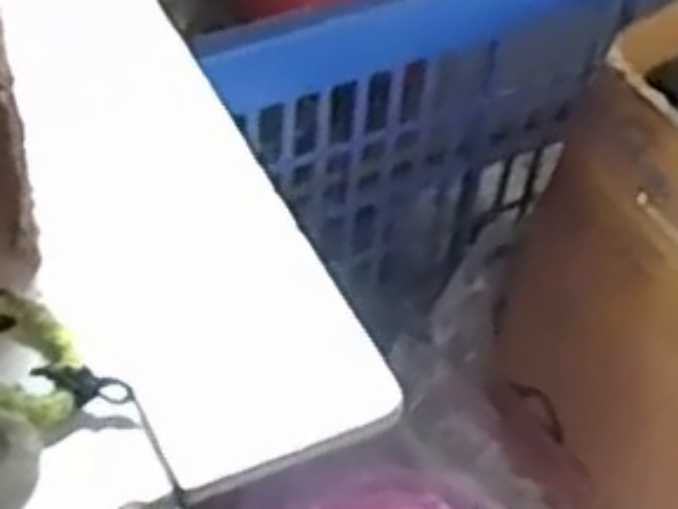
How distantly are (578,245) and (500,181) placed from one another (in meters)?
0.127

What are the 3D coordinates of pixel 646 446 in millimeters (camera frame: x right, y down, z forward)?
(236, 149, 1099)

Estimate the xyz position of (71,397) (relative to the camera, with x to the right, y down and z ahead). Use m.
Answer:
(-0.103, 0.055, 0.527)

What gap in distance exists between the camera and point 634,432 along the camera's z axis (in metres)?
1.111

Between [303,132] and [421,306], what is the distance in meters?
0.292

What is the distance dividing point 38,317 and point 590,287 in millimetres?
629

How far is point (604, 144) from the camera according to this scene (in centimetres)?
102.9

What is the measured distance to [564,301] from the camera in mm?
1145

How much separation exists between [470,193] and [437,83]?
15.6 centimetres

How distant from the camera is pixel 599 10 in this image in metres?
1.099

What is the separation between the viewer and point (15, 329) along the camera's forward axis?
55.8cm

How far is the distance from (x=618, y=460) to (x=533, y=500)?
0.530 ft

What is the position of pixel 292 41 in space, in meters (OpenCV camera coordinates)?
(-0.034, -0.151, 0.995)

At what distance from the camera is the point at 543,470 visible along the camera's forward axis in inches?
50.10

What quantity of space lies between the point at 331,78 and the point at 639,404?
343 millimetres

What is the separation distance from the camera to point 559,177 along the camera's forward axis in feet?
3.635

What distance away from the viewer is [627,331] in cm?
106.8

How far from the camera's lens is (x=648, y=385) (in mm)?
1068
